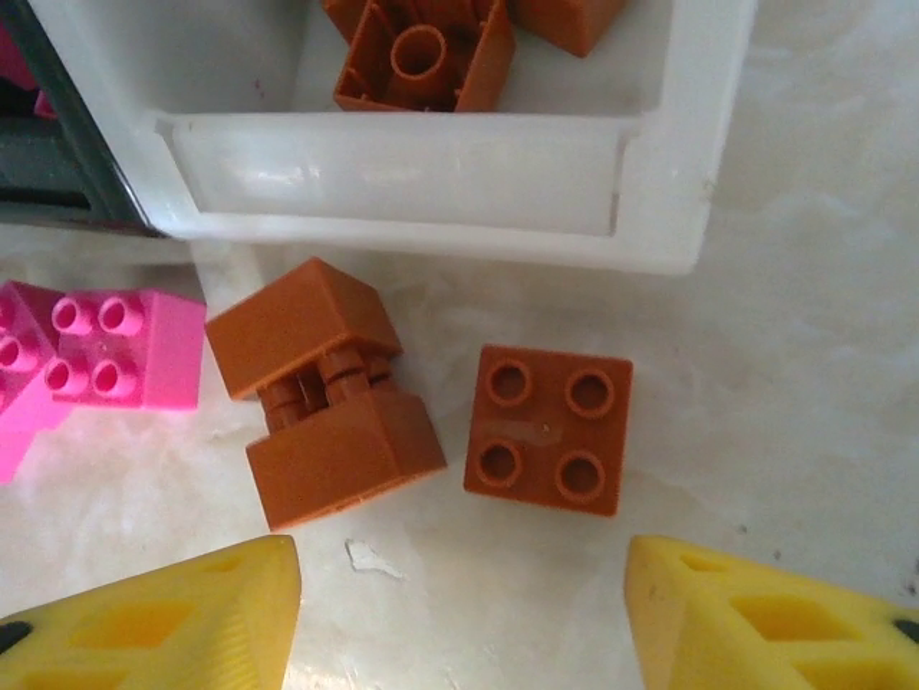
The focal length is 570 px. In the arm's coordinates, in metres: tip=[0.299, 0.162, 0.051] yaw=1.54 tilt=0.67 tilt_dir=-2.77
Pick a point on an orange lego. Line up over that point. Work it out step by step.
Orange lego: at (550, 410)
Where the gripper would land: (514, 526)
Gap right in the picture ≈ 0.012 m
Gap up in the picture ≈ 0.025 m
Picture right, in the arm's axes = (cos(yaw), sin(yaw)) = (cos(1.54), sin(1.54)) = (0.031, 1.000)
Picture up, in the arm's axes = (-sin(yaw), cos(yaw)) = (-1.000, 0.031)
Move = gap right × picture right + gap up × picture up = 0.012 × (0.031, 1.000) + 0.025 × (-1.000, 0.031) = (-0.025, 0.013) m
Target = tip + move = (0.299, 0.162) + (-0.025, 0.013) = (0.274, 0.175) m
Distance to move = √((-0.025)² + 0.013²) = 0.028 m
Lined up to begin with (within 0.02 m)? 0.028 ≥ 0.02, so no
